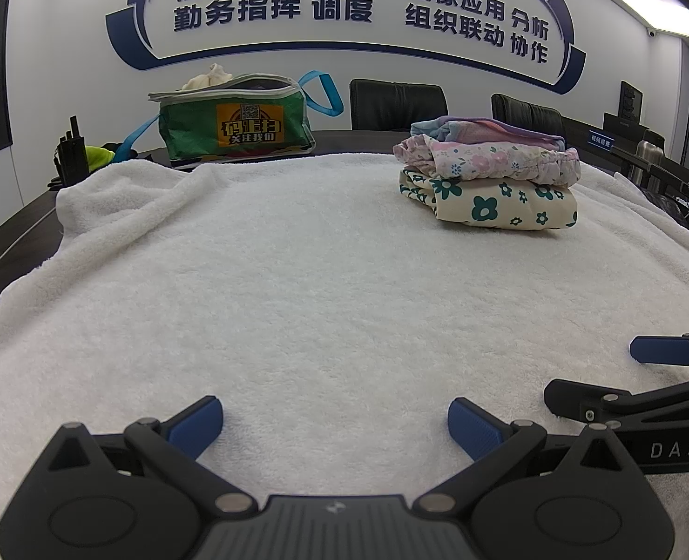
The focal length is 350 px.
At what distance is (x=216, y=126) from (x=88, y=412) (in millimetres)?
545

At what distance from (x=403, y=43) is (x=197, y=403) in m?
2.798

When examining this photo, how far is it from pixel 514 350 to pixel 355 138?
0.704m

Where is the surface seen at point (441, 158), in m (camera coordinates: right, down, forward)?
(0.087, -0.112, 0.290)

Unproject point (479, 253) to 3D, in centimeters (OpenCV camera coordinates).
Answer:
(11.7, -2.5, 28.4)

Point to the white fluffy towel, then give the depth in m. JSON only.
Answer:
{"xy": [317, 280], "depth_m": 0.236}

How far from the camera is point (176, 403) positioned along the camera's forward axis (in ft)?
0.462

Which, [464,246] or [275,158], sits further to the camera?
[275,158]

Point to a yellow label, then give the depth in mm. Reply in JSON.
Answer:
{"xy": [239, 122], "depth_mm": 547}

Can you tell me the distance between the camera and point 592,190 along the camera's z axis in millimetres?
548

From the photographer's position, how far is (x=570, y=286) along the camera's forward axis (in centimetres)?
25.0

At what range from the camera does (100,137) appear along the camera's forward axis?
1981 millimetres

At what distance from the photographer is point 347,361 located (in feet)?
0.566

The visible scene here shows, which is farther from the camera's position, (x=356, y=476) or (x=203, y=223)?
(x=203, y=223)

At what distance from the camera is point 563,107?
2558 mm

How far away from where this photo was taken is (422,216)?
344 mm

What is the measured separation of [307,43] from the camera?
203.9cm

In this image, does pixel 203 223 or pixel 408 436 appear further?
pixel 203 223

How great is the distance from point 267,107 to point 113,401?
0.539m
